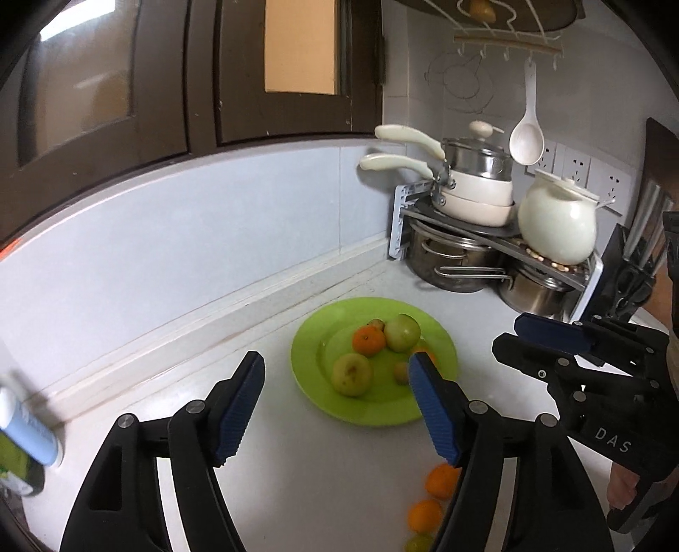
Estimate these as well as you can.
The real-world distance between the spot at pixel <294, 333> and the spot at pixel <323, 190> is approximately 22 centimetres.
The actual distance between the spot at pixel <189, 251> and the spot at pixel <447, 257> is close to 37 centimetres.
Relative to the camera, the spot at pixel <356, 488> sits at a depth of 20 centimetres.
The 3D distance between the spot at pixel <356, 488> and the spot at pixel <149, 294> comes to 32 centimetres.
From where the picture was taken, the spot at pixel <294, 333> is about 38 centimetres away.
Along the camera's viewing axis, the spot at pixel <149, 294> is 26 centimetres out.
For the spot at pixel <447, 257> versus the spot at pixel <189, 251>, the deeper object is the spot at pixel <447, 257>.
